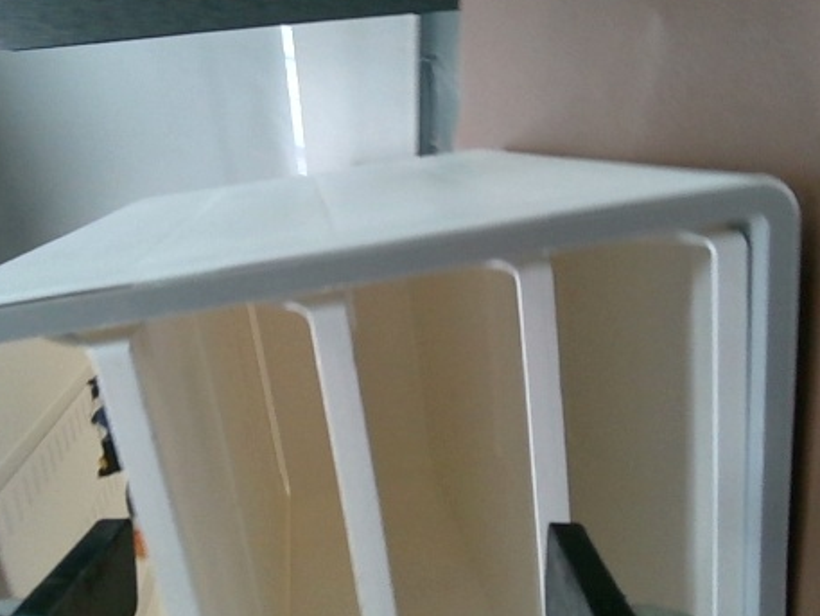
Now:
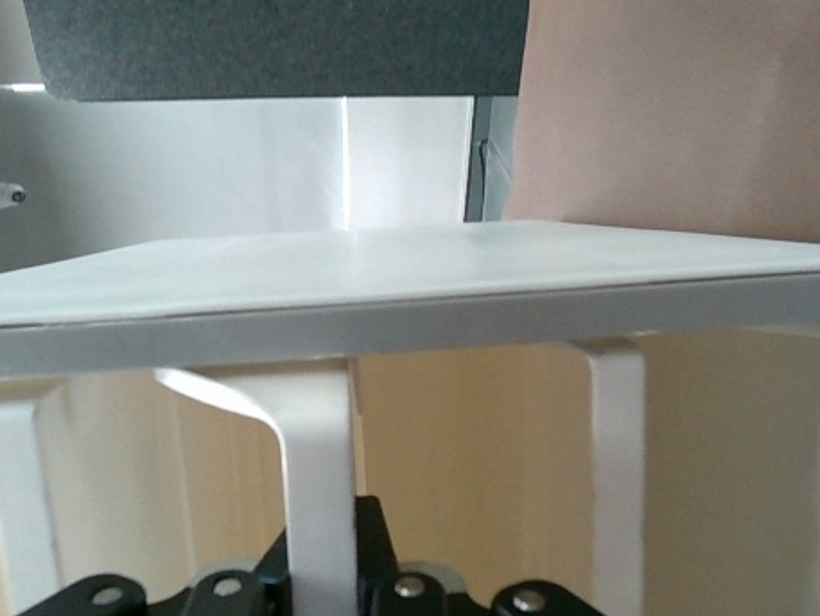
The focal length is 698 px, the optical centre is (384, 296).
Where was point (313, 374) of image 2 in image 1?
[322, 304]
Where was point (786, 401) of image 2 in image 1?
[665, 288]
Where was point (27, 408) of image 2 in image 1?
[124, 345]
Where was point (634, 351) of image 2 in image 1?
[545, 264]
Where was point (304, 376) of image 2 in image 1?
[318, 303]
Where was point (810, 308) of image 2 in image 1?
[663, 223]
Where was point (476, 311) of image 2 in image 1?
[433, 247]
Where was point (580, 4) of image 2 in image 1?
out of view
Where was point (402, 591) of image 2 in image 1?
on the gripper
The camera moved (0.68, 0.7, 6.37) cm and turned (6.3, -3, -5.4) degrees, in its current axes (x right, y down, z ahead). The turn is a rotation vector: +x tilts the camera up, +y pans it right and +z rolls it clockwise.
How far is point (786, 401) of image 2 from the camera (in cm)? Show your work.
Match in image 1: (665, 288)
Lens distortion: small
Corrected for the turn = (665, 288) rotated by (-6.3, 3, 5.4) degrees = (706, 395)
Disparity in x = 706 − 786 = -80 px
Pixels from centre = 706 − 384 = 322 px
Depth = (focal length × move right − pixels from centre × move ahead) ÷ disparity = (698 × 0.68 − 322 × 6.37) ÷ (-80) = (474.64 − 2051.14) ÷ (-80) = -1576.5 ÷ (-80) = 19.7 cm
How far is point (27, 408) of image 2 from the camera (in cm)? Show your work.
Match in image 1: (124, 345)
Lens distortion: small
Corrected for the turn = (124, 345) rotated by (-6.3, 3, 5.4) degrees = (155, 398)
Disparity in x = 155 − 27 = 128 px
Pixels from centre = 155 − 384 = -229 px
Depth = (focal length × move right − pixels from centre × move ahead) ÷ disparity = (698 × 0.68 − (-229) × 6.37) ÷ 128 = (474.64 − (-1458.73)) ÷ 128 = 1933.37 ÷ 128 = 15.1 cm
